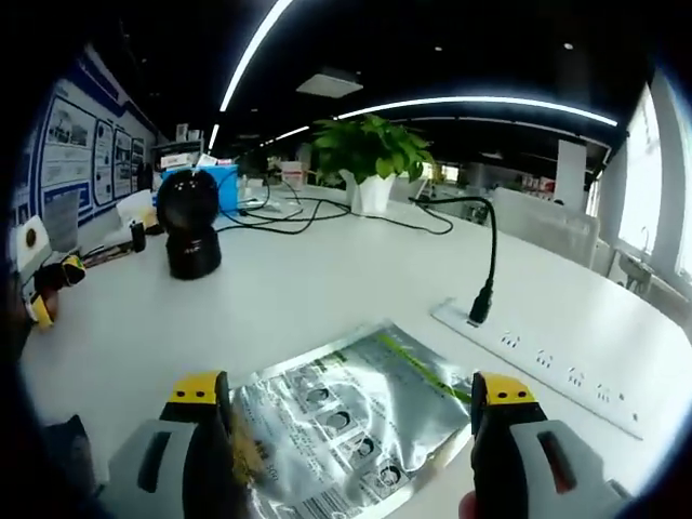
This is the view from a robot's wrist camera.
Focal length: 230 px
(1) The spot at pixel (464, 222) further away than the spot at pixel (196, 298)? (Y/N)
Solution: Y
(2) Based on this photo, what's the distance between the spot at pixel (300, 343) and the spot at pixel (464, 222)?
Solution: About 27.8 inches, straight-line.
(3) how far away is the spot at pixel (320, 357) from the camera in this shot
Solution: 6.2 inches, roughly.
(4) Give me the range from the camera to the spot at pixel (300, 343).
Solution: Maybe 6.6 inches.
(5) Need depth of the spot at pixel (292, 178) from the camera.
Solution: Somewhere near 45.1 inches.
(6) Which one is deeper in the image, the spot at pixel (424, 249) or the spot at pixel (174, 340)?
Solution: The spot at pixel (424, 249) is deeper.
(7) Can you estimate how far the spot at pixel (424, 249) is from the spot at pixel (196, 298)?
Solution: Roughly 14.2 inches.
